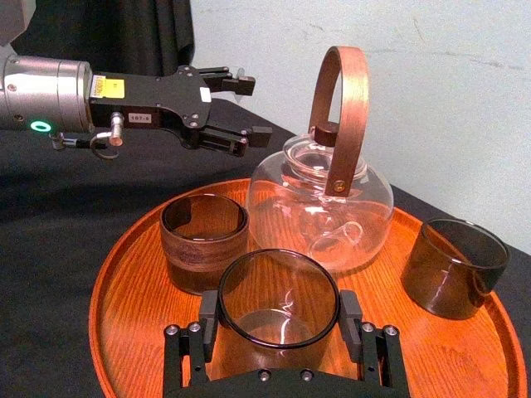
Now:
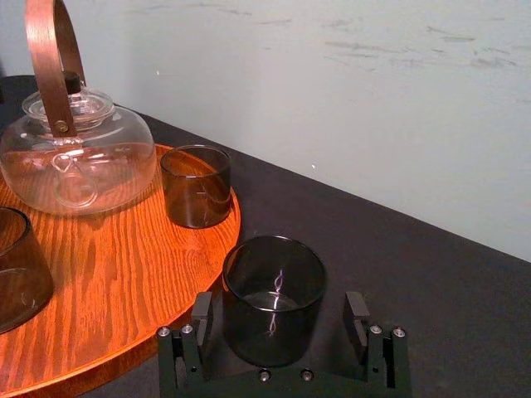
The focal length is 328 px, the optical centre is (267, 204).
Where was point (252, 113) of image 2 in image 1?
[484, 177]
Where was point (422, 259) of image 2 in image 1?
out of view
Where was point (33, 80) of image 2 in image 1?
[223, 105]
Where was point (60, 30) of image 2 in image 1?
[326, 79]
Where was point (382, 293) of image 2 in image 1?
out of view
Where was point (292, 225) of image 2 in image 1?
out of view
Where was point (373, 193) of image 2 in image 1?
out of view
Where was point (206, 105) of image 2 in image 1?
[417, 158]
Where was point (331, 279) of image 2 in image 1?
out of view
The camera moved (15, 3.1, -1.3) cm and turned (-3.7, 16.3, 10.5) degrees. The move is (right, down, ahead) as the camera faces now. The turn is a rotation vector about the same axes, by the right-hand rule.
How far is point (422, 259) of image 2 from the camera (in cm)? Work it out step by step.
In image 1: out of view, so can't triangulate
Depth by eye ≈ 31.6 cm
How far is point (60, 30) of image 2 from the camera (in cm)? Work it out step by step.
In image 1: (326, 79)
Lens distortion: small
With the camera's turn undone = (326, 79) rotated by (3.7, -16.3, -10.5) degrees = (206, 54)
Parallax in x = 206 - 60 = 146 px
Pixels from centre = 206 - 267 = -61 px
Depth = (focal length · move right - pixels from centre · move ahead) / parallax = (328 · 15 - (-61) · (-1.3)) / 146 = (4920 - 79.3) / 146 = 4840.7 / 146 = 33.2 cm
